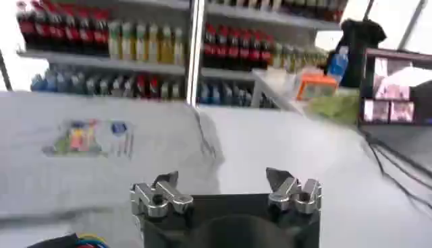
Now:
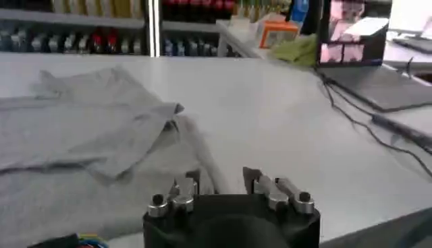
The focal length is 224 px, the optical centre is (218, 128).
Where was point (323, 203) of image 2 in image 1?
out of view
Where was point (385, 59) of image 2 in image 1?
out of view
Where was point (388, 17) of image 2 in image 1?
out of view
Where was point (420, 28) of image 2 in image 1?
out of view
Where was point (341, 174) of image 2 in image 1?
out of view
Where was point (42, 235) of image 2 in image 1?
out of view
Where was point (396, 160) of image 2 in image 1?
out of view
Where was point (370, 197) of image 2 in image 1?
out of view
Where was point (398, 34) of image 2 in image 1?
out of view
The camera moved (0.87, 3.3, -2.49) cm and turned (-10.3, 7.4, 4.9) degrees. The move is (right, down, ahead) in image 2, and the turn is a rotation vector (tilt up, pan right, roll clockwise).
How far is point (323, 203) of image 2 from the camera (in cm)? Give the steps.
Match in image 1: out of view, so can't triangulate
Depth ≈ 30.1 cm
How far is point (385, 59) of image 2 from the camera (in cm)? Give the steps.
Match in image 1: out of view, so can't triangulate
Depth ≈ 101.0 cm
